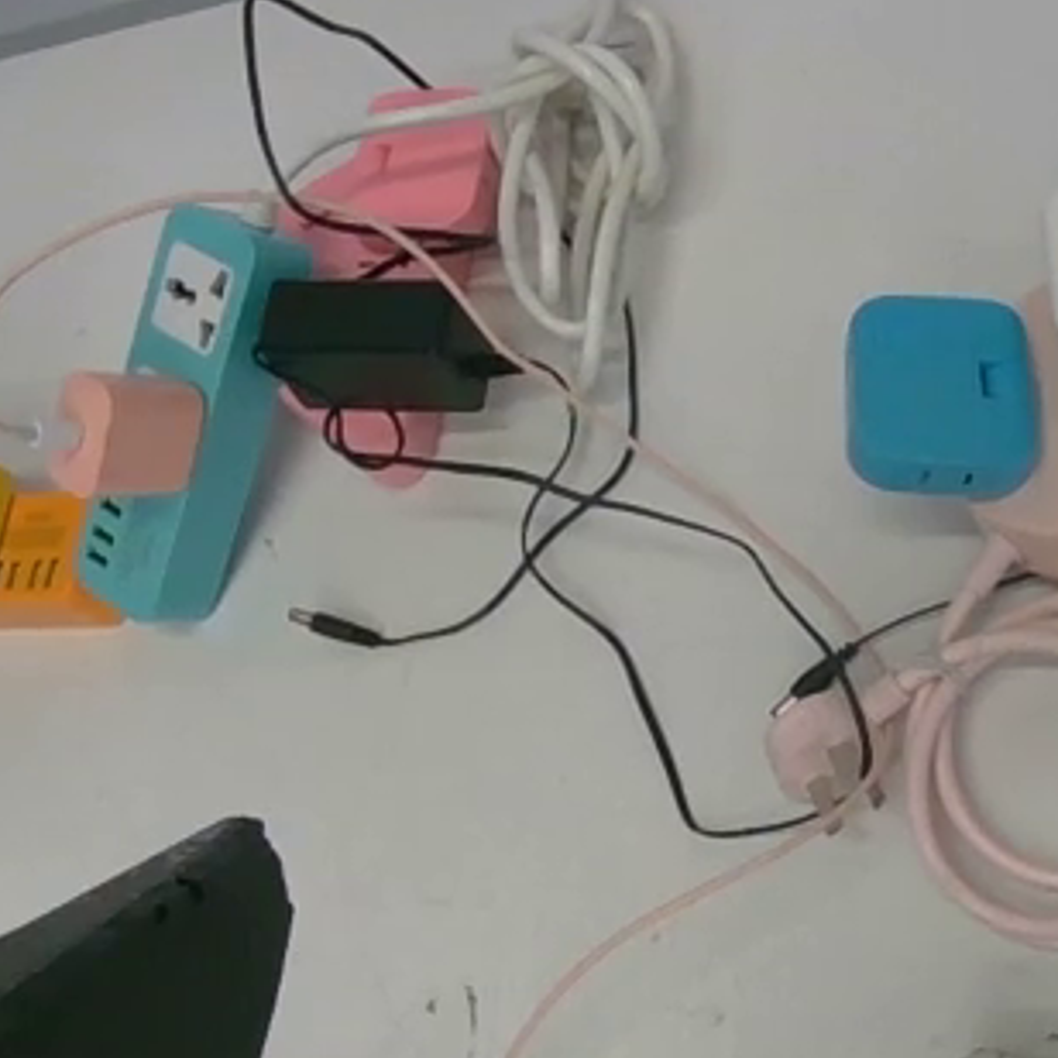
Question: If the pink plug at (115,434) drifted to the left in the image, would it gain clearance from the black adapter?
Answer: yes

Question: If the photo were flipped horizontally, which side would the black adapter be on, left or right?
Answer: right

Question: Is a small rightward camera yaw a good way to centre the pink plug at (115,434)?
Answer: no

